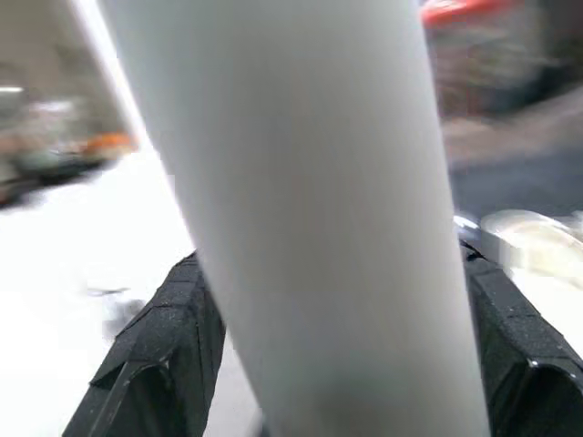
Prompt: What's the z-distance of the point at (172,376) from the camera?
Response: 6.1 centimetres

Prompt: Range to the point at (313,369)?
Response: 5.7 centimetres

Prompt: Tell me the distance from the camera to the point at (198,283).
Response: 7.4 centimetres

